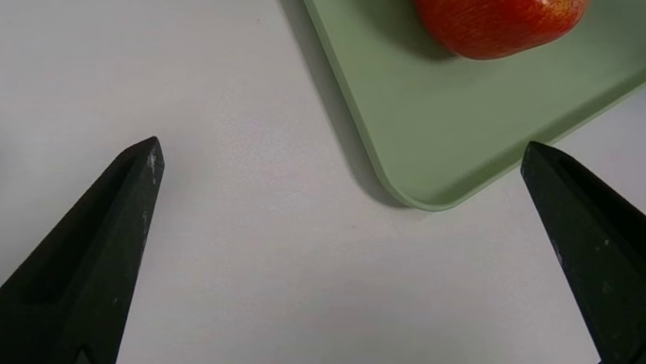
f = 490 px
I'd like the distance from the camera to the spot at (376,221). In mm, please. ~240 mm
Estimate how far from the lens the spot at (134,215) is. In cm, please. ~10.1 cm
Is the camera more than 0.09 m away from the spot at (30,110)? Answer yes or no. yes
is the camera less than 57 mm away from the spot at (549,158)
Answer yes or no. no
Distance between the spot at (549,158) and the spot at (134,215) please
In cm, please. ~9.4 cm
